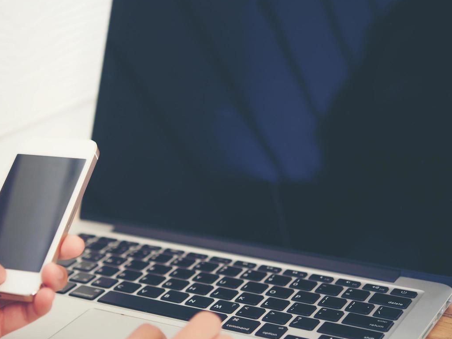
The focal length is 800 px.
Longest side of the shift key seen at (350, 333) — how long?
4.0 cm

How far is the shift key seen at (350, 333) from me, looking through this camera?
50.7 cm

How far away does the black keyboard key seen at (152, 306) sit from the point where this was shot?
55.9 cm

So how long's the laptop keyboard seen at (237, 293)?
24.2 cm

